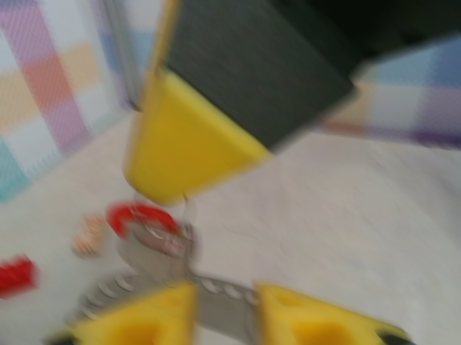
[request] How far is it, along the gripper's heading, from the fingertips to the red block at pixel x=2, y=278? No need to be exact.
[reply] approx. 22cm
